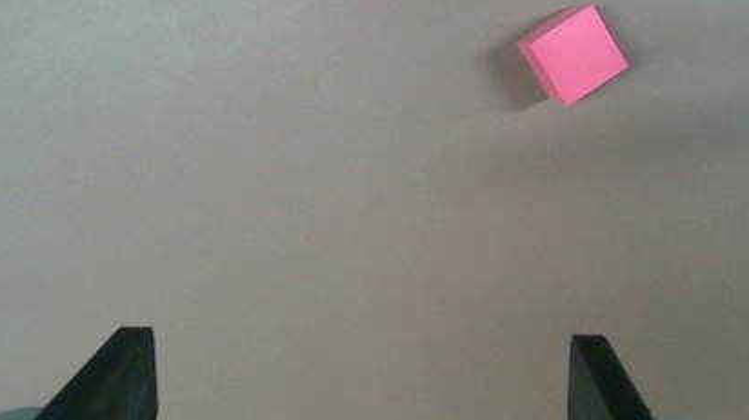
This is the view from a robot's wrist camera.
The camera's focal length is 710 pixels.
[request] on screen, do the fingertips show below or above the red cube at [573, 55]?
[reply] below
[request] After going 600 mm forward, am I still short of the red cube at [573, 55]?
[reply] no
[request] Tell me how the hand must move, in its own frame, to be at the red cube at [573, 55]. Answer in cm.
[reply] right 14.3 / up 6.9 / forward 40.8
